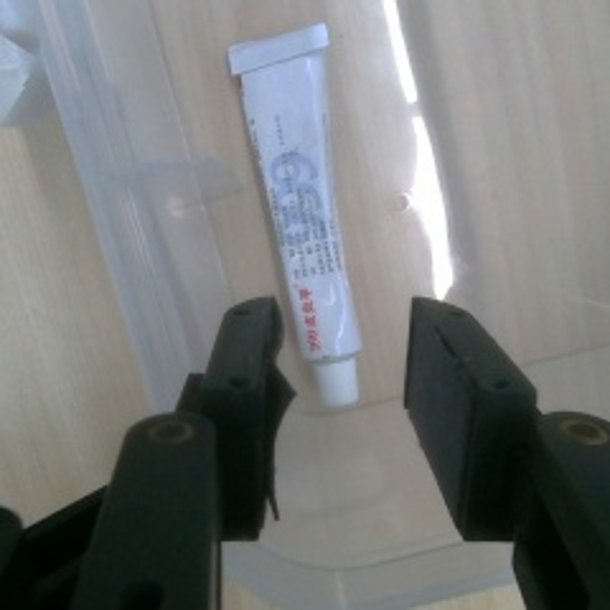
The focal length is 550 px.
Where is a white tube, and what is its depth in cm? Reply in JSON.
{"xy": [278, 64], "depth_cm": 18.5}
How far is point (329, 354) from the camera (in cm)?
20.1
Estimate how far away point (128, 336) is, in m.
0.213
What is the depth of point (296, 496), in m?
0.227
